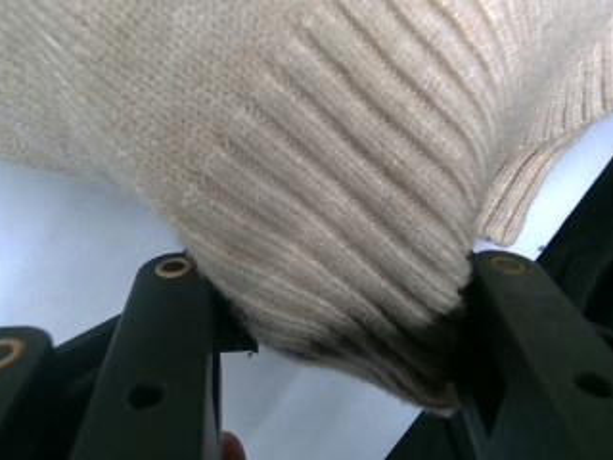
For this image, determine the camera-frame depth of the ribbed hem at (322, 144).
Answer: 66 millimeters
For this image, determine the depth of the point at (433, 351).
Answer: 81 millimeters
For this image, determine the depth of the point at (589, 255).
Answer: 186 millimeters
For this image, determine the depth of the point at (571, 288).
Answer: 188 millimeters
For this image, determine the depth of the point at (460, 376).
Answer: 81 millimeters
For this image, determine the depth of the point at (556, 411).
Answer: 50 millimeters
